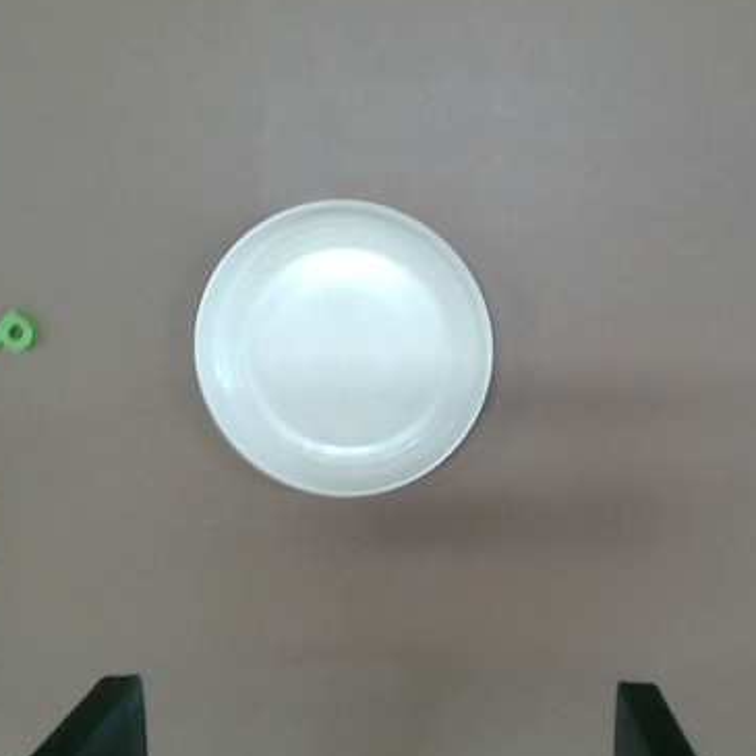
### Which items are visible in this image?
A white plate, a green object with a hole, and two dark gripper fingers.

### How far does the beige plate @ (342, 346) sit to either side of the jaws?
left by 0.053 m

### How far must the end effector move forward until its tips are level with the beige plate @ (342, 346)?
0.401 m

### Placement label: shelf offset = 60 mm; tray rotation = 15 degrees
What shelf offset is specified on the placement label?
60 mm

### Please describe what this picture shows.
A round, glossy white plate rests on a plain greyish-brown surface, with part of a small green object at the left edge and two dark gripper fingers at the bottom corners.

